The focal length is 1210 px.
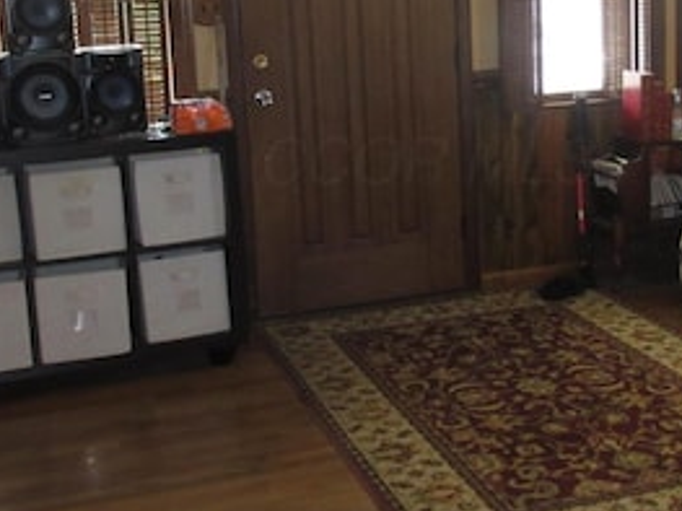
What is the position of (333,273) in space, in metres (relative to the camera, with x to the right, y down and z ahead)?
(-0.03, 0.07, 4.99)

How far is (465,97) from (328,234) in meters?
0.80

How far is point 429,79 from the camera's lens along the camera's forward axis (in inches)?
193

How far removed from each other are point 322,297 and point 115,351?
102cm

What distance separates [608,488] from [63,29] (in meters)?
2.30

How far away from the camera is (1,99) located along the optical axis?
4.05 m

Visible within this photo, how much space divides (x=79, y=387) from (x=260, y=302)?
2.91 feet

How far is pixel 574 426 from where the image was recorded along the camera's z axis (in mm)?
3650

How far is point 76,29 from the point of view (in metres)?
4.49

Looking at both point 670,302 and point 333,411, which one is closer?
point 333,411

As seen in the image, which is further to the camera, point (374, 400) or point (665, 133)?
point (665, 133)

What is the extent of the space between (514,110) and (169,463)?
2241mm

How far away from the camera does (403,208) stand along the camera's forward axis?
16.4 feet

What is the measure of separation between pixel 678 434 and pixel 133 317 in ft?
6.19

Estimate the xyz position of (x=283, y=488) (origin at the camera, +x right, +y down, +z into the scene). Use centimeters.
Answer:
(-15, 63, 337)

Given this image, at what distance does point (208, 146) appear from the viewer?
167 inches

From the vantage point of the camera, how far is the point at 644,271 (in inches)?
203

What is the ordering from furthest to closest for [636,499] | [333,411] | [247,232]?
[247,232], [333,411], [636,499]

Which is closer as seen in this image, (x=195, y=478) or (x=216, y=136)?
(x=195, y=478)

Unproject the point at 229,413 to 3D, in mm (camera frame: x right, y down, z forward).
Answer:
(-352, 501, 3958)

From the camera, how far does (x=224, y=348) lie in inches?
174

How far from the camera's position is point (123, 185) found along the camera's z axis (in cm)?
421

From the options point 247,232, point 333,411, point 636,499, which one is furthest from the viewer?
point 247,232
